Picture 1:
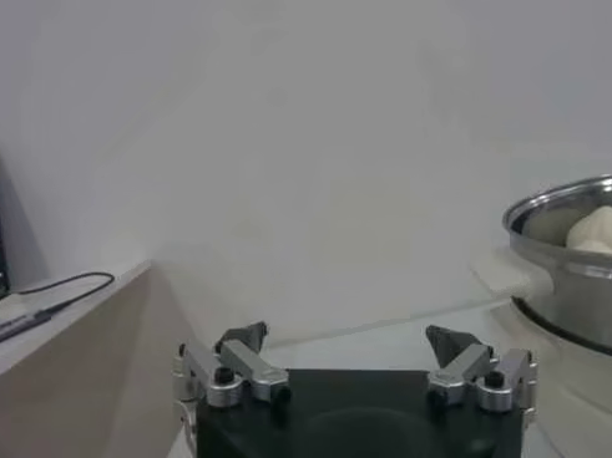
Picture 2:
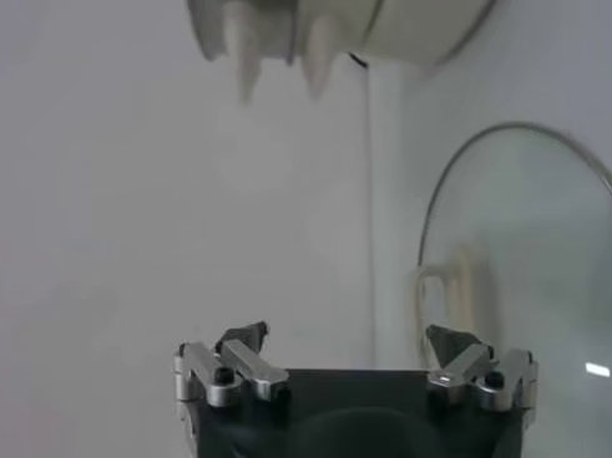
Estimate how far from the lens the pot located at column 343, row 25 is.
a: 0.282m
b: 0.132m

a: 0.282m

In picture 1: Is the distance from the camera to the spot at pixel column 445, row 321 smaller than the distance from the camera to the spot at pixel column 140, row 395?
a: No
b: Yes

b: Yes

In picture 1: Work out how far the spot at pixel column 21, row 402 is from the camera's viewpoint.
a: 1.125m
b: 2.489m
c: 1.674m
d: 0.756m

d: 0.756m

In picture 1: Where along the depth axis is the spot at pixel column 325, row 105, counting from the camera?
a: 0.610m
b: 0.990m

a: 0.610m

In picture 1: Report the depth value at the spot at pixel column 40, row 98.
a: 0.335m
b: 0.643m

b: 0.643m

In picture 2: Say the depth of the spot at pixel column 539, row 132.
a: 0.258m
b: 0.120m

a: 0.258m

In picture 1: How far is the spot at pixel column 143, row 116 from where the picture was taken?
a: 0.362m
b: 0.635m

b: 0.635m

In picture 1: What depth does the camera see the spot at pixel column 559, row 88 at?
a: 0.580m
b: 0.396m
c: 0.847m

a: 0.580m

